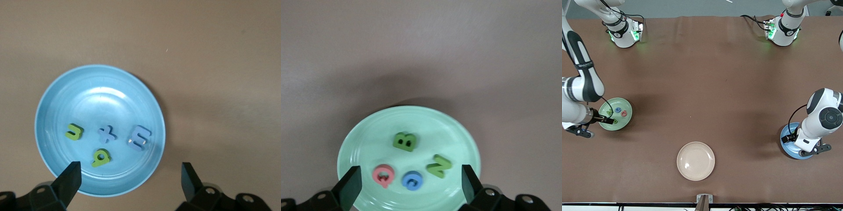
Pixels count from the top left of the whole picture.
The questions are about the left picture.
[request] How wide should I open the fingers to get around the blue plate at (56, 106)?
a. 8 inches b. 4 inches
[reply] a. 8 inches
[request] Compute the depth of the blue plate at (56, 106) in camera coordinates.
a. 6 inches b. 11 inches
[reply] b. 11 inches
